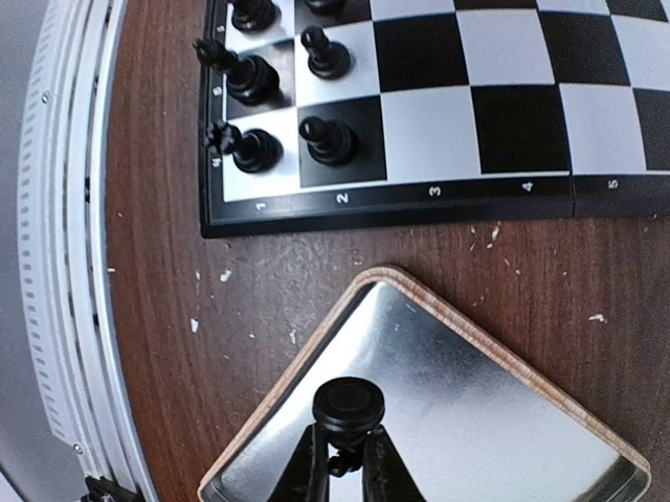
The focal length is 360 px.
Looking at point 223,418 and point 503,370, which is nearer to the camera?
point 503,370

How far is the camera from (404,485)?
0.200ft

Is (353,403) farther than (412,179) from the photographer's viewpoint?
No

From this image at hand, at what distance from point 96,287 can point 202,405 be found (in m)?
0.098

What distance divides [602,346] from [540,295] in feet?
0.122

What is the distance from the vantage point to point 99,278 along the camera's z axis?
0.590 feet

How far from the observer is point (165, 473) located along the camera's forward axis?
7.00 inches

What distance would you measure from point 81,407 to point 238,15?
0.893 feet

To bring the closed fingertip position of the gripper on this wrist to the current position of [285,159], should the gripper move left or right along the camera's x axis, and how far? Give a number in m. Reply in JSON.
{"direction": "left", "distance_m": 0.022}

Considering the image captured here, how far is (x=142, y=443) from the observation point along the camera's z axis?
7.14 inches

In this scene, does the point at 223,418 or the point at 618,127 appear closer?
the point at 618,127

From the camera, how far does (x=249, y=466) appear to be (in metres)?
0.157

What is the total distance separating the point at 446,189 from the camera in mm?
112

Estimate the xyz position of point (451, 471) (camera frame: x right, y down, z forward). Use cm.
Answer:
(4.9, 9.8, 13.0)

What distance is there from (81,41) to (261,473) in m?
0.316

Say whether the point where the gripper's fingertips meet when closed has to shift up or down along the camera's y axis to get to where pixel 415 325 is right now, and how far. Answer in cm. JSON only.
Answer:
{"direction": "up", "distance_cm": 2.5}

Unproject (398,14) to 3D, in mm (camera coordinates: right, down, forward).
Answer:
(22, -88, 112)

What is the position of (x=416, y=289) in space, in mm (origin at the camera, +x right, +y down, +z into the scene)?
(26, 14, 122)

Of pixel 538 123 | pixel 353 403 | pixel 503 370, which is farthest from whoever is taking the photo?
pixel 503 370

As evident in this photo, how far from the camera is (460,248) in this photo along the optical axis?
12.8cm

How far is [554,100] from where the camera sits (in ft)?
0.328

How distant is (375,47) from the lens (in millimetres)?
116

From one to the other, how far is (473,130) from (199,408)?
18.0 centimetres

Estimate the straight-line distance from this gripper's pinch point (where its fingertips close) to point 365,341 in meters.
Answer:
0.049

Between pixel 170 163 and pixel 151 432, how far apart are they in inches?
6.30

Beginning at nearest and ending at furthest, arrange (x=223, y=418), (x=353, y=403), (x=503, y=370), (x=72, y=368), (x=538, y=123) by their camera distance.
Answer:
(x=353, y=403), (x=538, y=123), (x=503, y=370), (x=223, y=418), (x=72, y=368)

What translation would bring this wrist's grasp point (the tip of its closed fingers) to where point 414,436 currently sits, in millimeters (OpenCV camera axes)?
(29, 25, 41)
